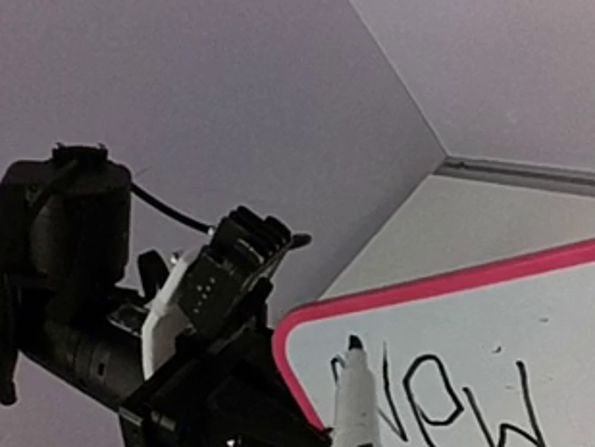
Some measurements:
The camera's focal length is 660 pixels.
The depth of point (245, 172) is 77.1 cm.
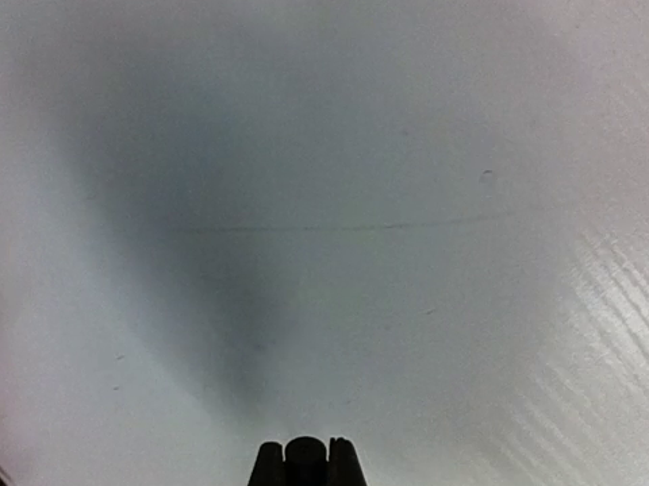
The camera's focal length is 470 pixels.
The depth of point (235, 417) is 12.9 cm.
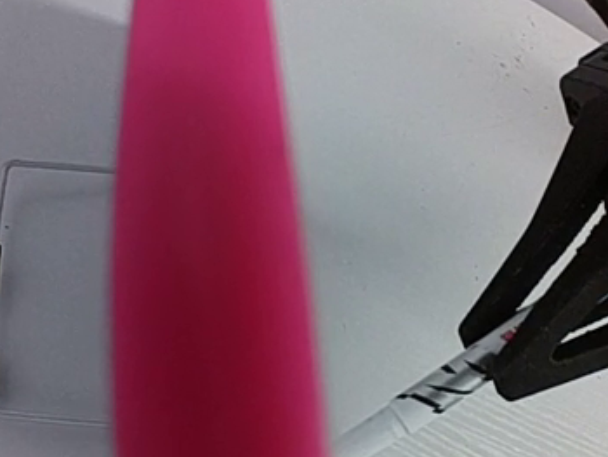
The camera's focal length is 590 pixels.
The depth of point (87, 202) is 34.7 cm.
